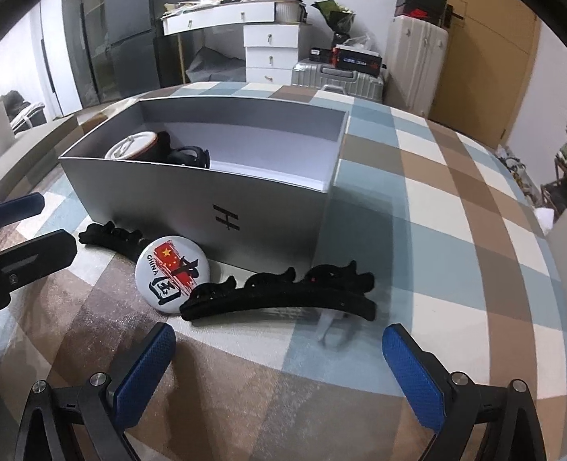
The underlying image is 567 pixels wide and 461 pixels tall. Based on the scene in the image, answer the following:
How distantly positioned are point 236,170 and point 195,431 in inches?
7.14

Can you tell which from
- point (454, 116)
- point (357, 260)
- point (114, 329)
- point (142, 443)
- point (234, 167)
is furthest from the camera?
point (454, 116)

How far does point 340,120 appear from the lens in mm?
153

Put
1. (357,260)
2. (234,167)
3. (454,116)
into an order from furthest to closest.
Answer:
(454,116)
(234,167)
(357,260)

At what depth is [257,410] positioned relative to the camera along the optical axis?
0.087 m

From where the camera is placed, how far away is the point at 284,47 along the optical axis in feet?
3.882

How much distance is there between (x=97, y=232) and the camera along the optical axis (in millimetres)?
137

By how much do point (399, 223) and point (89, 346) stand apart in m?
0.219

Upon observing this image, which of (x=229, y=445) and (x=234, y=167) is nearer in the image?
(x=229, y=445)

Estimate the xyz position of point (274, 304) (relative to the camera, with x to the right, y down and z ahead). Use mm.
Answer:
(-4, 33, 108)

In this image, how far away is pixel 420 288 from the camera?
13.3cm

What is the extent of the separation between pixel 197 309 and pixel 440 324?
0.443 feet

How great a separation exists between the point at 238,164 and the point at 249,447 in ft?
0.642

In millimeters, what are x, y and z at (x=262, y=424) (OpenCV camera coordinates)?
(-9, 83, 83)

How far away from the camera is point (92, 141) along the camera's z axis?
140 mm

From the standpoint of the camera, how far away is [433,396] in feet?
0.181

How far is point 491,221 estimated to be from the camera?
0.183 meters

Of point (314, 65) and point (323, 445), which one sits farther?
point (314, 65)

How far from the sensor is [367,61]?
3.109ft

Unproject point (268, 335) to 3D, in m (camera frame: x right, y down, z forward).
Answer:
(-0.007, 0.051, 0.112)

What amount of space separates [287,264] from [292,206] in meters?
0.036

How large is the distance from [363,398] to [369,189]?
0.506ft

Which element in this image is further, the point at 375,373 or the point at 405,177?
the point at 405,177
